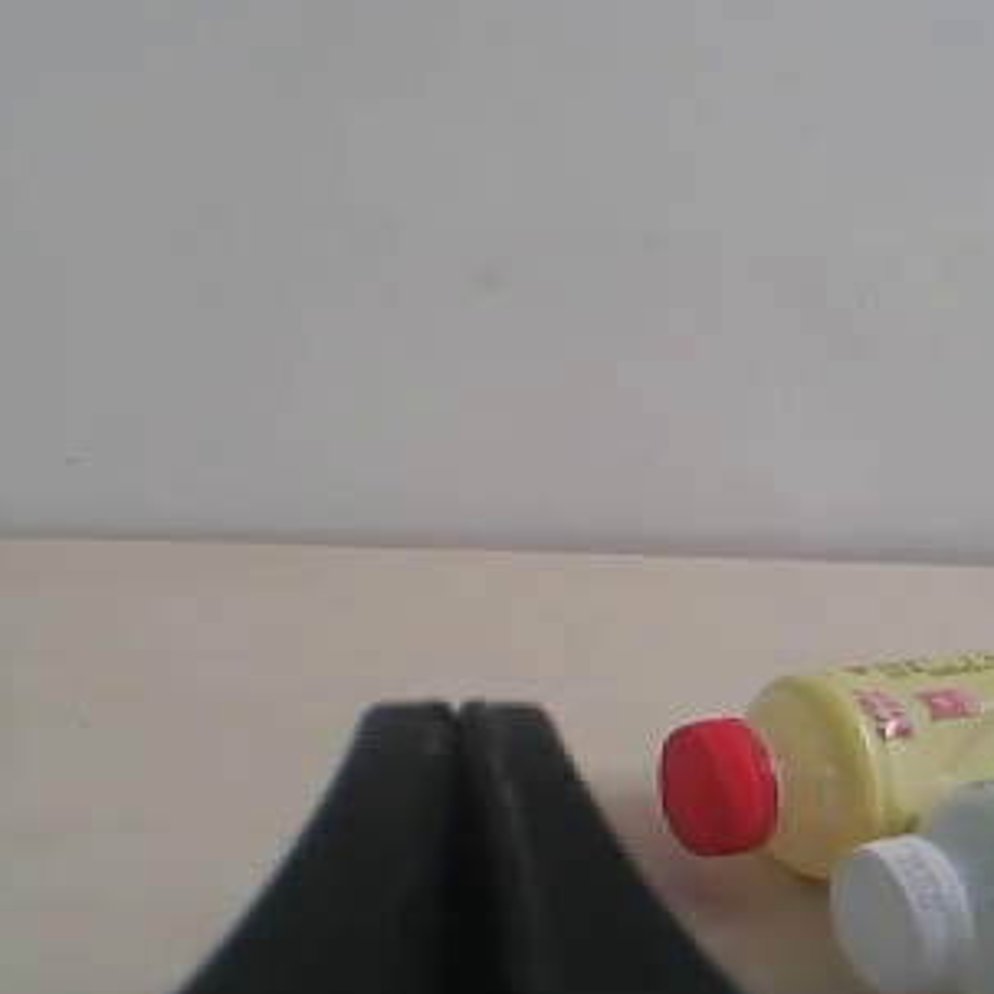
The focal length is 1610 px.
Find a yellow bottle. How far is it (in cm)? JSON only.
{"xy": [834, 762], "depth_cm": 48.9}
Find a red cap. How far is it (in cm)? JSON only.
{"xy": [716, 779], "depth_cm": 49.1}
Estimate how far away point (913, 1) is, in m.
0.679
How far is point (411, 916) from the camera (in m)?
0.086
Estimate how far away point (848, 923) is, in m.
0.451
